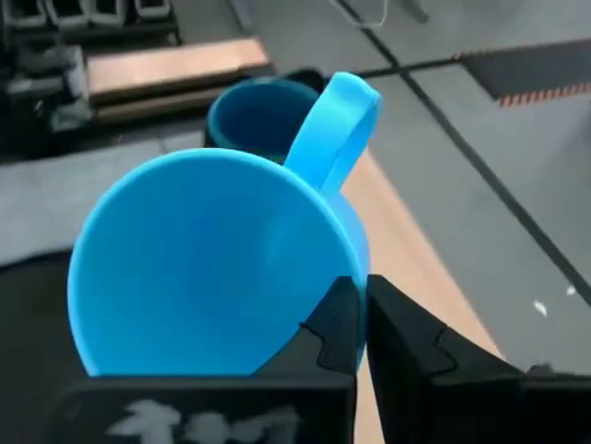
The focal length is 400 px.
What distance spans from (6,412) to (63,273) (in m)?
0.149

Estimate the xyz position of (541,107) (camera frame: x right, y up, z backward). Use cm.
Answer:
(136.5, 63.3, -211.3)

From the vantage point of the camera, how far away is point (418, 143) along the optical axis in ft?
6.087

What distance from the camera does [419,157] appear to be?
180.5 cm

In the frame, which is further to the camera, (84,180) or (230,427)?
(84,180)

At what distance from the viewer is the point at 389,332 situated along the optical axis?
75 millimetres

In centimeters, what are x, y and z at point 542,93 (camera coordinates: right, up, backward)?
(142.7, 74.4, -219.7)

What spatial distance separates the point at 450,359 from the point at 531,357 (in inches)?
59.36

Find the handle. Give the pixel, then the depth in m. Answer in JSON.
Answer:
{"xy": [337, 112], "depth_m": 0.109}

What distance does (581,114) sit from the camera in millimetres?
2115

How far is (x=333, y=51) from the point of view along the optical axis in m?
2.259

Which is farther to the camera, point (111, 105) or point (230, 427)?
point (111, 105)

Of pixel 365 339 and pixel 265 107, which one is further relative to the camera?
pixel 265 107

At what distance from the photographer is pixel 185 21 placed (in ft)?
7.539

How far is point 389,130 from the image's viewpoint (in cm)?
189.8

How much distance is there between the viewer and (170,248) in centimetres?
13.7

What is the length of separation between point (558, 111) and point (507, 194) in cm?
81.0

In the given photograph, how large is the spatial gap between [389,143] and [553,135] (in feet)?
3.035
